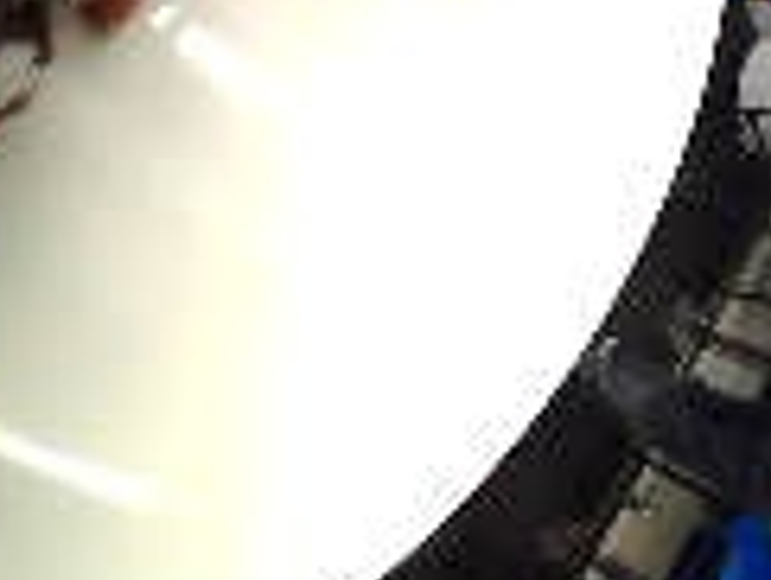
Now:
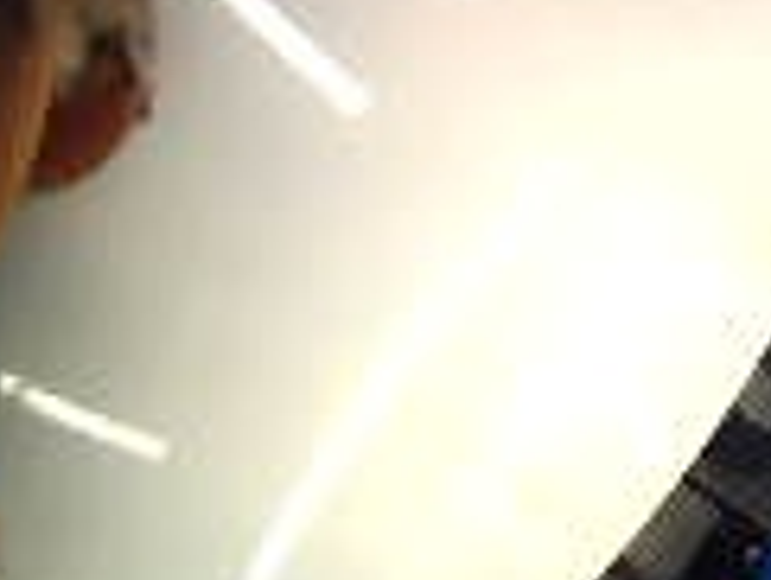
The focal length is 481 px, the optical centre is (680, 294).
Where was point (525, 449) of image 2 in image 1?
[359, 316]
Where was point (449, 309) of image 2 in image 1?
[281, 187]
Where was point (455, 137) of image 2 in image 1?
[278, 72]
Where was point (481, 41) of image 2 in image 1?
[290, 14]
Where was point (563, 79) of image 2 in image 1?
[350, 32]
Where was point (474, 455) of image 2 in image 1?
[313, 312]
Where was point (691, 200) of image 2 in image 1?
[485, 119]
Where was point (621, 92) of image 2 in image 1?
[399, 37]
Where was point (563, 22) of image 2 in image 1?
out of view
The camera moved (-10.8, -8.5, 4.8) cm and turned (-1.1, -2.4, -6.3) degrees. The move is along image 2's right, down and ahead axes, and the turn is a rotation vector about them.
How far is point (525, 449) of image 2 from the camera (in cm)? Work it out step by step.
Same point in image 1: (359, 316)
Lens distortion: too large to triangulate
Estimated depth ≈ 21.2 cm
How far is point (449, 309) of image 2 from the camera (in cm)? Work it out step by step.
Same point in image 1: (281, 187)
Lens distortion: too large to triangulate
Estimated depth ≈ 15.4 cm
